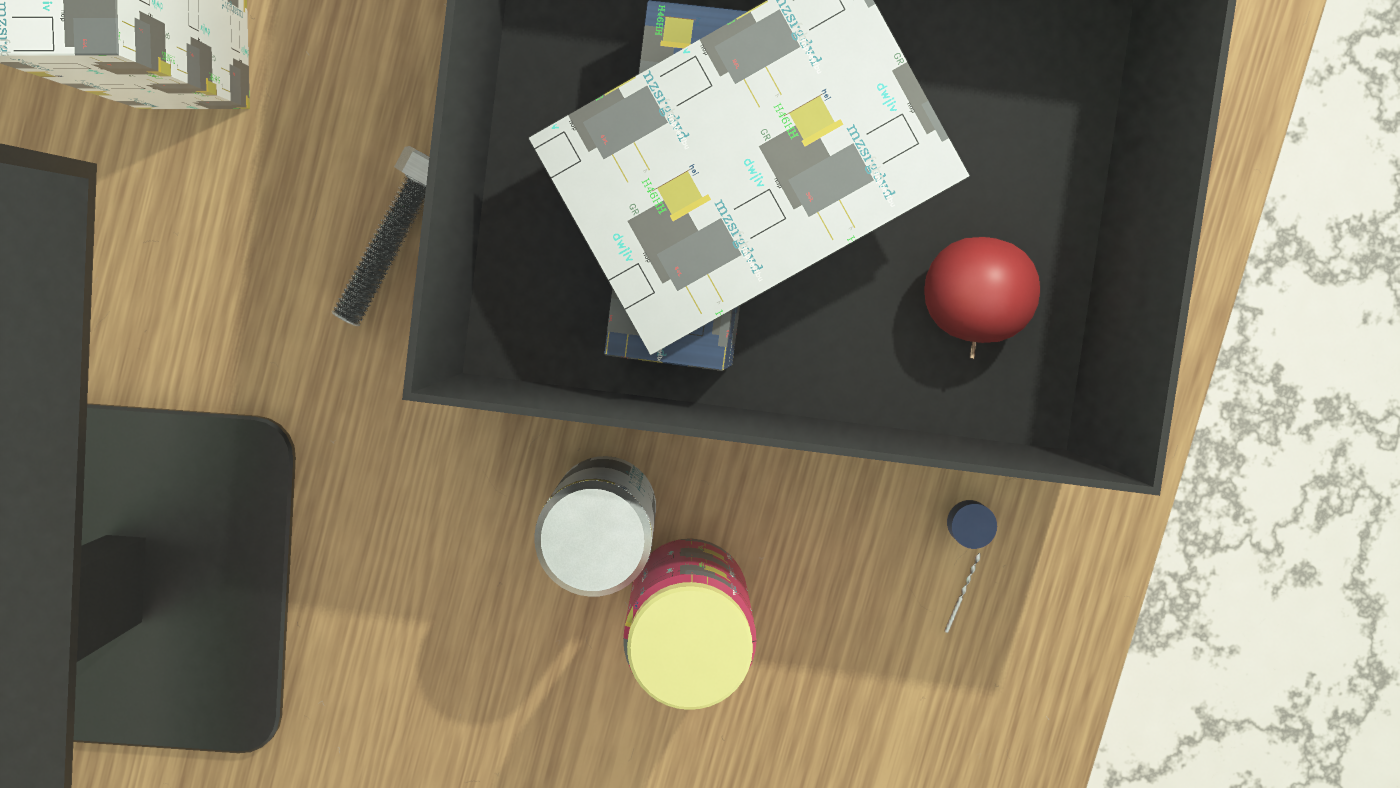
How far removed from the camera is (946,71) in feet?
2.877

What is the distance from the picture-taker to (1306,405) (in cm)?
169.8

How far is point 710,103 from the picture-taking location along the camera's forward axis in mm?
783

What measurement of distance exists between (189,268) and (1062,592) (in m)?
0.600

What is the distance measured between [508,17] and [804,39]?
0.205 metres

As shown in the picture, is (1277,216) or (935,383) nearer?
(935,383)

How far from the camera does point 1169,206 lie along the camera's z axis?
76.0 centimetres

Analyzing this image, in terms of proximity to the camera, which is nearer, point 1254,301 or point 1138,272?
point 1138,272

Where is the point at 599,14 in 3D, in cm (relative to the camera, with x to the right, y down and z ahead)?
(-6.3, -23.8, 87.2)

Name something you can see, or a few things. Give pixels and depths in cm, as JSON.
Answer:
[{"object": "bolt", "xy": [386, 239], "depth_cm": 86.3}, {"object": "can", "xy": [597, 527], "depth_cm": 77.7}]

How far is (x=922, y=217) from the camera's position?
88.4 cm

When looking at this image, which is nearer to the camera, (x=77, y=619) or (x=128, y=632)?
(x=77, y=619)

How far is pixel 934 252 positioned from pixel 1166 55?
18.1cm

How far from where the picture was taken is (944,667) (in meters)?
0.909

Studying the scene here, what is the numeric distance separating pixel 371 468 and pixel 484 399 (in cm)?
19.2

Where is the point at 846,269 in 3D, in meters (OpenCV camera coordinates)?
(0.093, -0.079, 0.886)

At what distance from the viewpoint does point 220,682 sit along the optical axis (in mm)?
895

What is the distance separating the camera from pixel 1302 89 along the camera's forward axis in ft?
5.473
